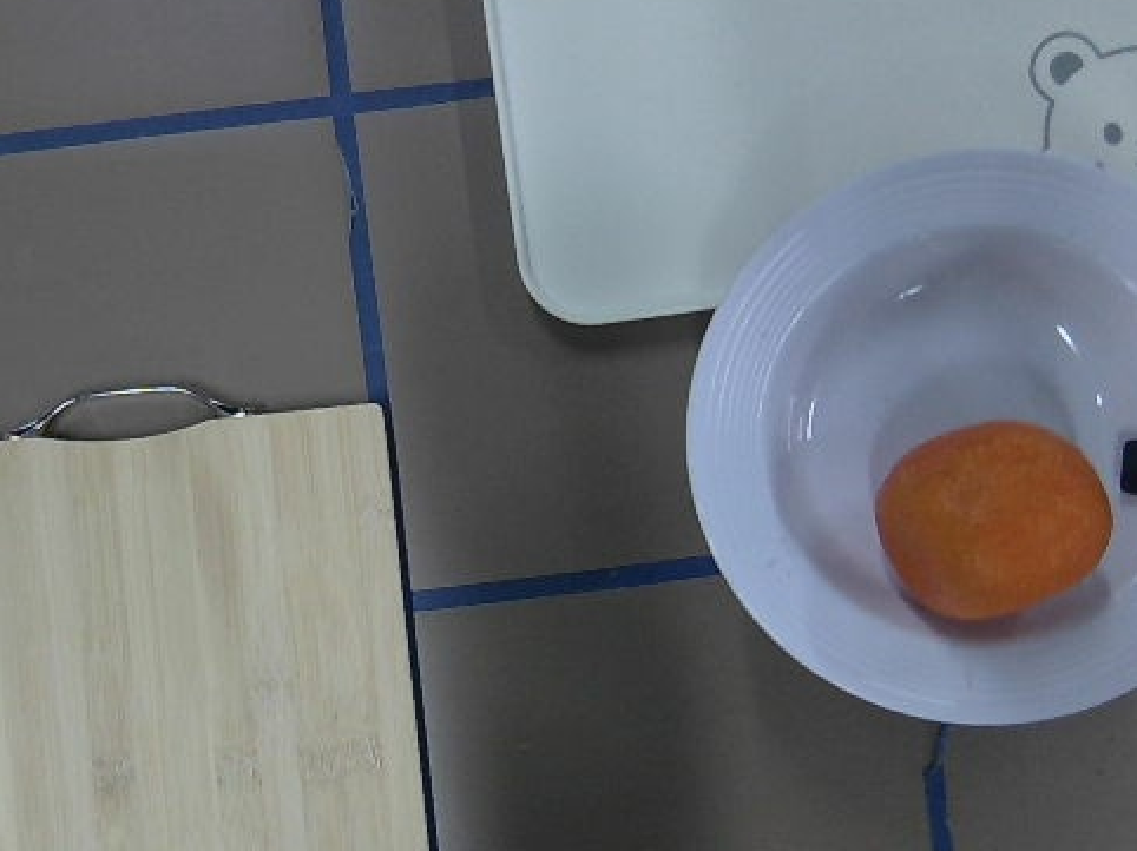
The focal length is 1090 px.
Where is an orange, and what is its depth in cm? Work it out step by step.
Location: (991, 512)
Edges: (955, 431), (1032, 604)
Span in pixels = √((1032 − 955)² + (604 − 431)²) = 189 px
True span ≈ 7.2 cm
Depth = focal length × true span / span in pixels = 1090 × 7.2 / 189 = 41.5 cm
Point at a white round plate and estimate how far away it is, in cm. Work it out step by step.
Location: (975, 286)
Edges: (927, 159), (927, 717)
Span in pixels = 717 − 159 = 558 px
True span ≈ 22.8 cm
Depth = focal length × true span / span in pixels = 1090 × 22.8 / 558 = 44.5 cm
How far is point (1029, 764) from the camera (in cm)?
50.7
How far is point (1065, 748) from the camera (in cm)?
50.7
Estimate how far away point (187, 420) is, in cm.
51.5
